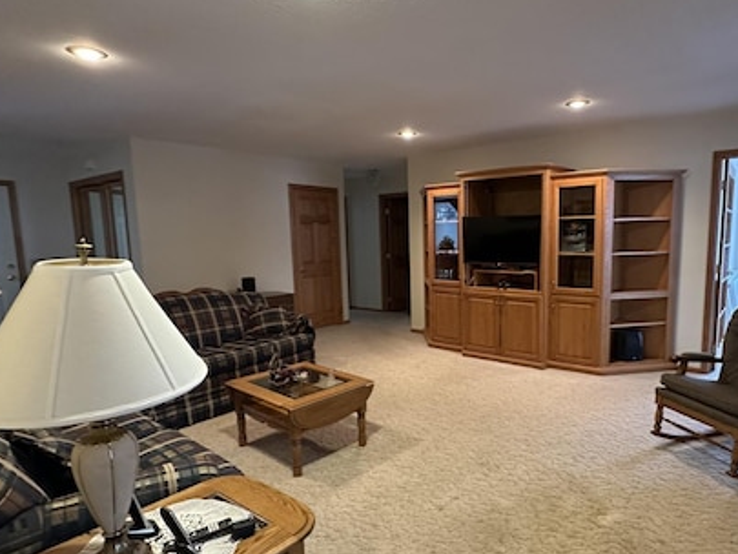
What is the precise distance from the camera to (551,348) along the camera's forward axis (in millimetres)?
4708

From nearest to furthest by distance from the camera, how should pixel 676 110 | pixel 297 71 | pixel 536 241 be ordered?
pixel 297 71 → pixel 676 110 → pixel 536 241

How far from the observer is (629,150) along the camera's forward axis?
4.63 metres

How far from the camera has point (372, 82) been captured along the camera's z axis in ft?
11.2

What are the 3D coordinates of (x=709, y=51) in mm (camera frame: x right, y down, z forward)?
(1958, -1290, 2627)

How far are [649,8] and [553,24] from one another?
0.43 metres

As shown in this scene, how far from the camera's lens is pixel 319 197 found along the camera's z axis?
722 cm

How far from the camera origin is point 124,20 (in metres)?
2.54

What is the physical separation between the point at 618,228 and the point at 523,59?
8.33 feet

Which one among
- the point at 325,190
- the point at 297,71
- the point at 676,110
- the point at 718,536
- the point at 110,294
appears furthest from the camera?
the point at 325,190

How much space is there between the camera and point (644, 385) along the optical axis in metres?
4.02

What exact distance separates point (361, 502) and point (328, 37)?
7.88 feet

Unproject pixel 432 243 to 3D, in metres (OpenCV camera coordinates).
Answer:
(0.79, -0.39, 5.75)

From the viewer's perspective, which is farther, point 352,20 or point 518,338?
point 518,338

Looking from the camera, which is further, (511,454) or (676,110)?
(676,110)

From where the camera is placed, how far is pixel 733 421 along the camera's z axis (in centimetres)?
247

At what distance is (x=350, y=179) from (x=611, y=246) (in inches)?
203

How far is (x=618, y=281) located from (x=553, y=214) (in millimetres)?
987

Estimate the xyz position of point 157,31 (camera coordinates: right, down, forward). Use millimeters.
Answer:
(-1004, -1197, 2659)

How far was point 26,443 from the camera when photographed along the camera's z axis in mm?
1895

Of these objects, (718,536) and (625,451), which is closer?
(718,536)

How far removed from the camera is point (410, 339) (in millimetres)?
6223

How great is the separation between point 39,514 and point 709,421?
121 inches
